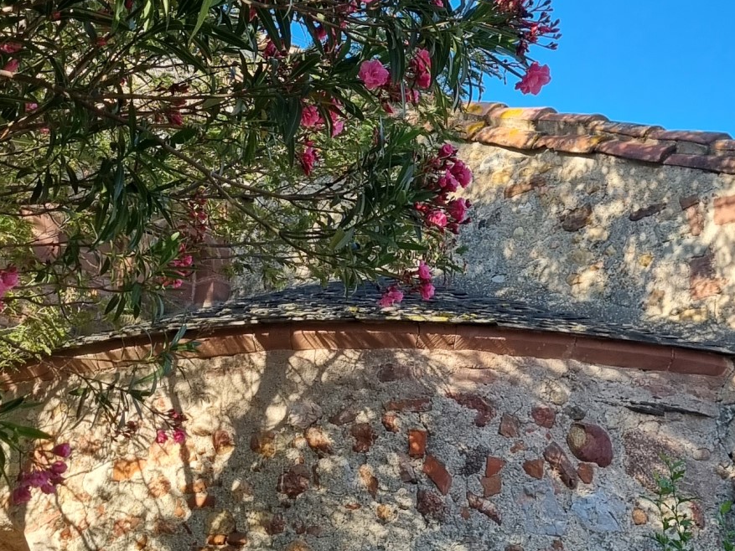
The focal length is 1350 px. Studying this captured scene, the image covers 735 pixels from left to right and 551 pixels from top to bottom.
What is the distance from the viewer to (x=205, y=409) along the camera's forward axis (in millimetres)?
6018

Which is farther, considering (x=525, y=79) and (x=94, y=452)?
(x=94, y=452)

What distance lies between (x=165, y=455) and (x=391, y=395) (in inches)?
42.1

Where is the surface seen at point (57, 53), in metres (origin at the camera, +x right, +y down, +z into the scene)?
(-1.10, -0.79, 5.00)

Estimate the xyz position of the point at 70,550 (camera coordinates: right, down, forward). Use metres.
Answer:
(-1.34, 1.25, 6.08)

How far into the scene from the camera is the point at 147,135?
4.51 m

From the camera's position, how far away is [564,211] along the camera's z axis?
7029 mm

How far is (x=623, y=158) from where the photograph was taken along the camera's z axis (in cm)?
691

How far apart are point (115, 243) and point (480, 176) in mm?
2427

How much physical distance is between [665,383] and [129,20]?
9.64 feet

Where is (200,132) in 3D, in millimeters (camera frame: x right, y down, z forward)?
(-555, -472, 4631)

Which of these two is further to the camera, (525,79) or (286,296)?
(286,296)

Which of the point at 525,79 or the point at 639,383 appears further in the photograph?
the point at 639,383

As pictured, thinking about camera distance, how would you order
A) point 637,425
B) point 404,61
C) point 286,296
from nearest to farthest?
1. point 404,61
2. point 637,425
3. point 286,296

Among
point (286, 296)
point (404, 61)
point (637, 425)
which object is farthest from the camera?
point (286, 296)

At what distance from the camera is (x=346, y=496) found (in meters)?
5.56

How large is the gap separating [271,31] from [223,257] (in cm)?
217

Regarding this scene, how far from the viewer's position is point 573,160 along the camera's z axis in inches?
279

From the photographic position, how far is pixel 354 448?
5.65m

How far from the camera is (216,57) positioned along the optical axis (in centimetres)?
490

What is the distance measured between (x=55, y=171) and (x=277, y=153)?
1.14 metres

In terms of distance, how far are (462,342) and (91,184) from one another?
194cm

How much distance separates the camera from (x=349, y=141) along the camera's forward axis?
601 cm
